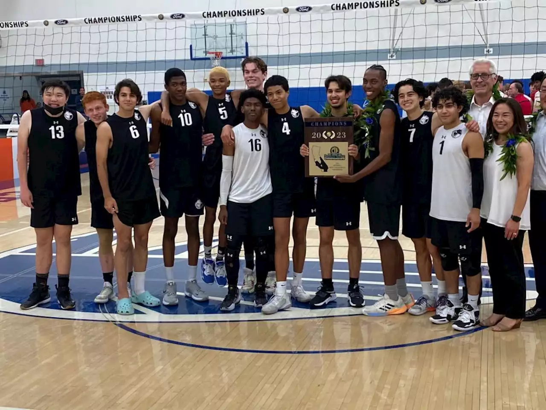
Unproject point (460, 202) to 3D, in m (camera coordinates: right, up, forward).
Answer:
(1.25, 0.02, 4.00)

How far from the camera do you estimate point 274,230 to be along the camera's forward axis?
4586mm

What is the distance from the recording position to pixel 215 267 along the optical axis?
5.30 meters

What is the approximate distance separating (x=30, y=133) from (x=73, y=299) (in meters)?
1.40

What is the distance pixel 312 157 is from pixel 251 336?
4.45 feet

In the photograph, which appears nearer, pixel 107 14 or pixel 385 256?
pixel 385 256

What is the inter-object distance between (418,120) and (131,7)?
14863 millimetres

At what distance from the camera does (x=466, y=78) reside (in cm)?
1495

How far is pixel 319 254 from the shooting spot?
473cm

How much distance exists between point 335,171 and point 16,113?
51.0ft

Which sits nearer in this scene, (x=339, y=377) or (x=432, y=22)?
(x=339, y=377)

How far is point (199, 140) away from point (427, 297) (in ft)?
7.08

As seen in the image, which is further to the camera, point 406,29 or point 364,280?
point 406,29

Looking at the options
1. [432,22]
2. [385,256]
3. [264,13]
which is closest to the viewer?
[385,256]

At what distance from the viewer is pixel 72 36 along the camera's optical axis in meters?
17.8

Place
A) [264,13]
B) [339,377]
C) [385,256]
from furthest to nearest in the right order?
[264,13], [385,256], [339,377]

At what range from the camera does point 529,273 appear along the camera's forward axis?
5.52 metres

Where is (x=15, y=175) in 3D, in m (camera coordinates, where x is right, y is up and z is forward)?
(-5.46, 0.62, 12.76)

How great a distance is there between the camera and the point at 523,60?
1438 centimetres

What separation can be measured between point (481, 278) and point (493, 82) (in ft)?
5.06

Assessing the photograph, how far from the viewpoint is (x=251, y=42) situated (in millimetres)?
16734

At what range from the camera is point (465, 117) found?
13.1 ft

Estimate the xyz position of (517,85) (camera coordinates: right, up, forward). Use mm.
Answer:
(3485, 1701, 8570)
